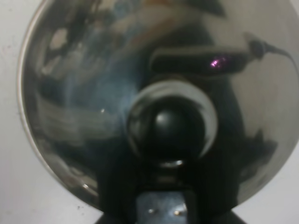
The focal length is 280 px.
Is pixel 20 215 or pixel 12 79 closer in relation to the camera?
pixel 12 79

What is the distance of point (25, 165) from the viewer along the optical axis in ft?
0.737

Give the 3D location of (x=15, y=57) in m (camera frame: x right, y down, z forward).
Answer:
(-0.084, -0.034, 0.179)

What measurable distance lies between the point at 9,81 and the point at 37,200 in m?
0.118

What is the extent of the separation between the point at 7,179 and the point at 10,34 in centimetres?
11.6

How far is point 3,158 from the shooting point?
0.212 m

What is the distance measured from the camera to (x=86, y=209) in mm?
286

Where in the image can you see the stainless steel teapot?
(70, 93)

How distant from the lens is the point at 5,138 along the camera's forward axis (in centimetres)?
20.4

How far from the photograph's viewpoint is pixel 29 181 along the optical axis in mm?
235

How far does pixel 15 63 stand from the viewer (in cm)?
18.1

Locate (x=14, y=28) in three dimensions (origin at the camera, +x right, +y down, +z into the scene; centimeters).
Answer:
(-8.1, -5.0, 17.2)

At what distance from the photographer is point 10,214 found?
0.247 m

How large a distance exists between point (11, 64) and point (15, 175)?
0.094 m

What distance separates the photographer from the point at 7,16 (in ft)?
0.549

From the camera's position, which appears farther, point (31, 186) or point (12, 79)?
point (31, 186)

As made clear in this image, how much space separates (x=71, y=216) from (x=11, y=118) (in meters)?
0.131
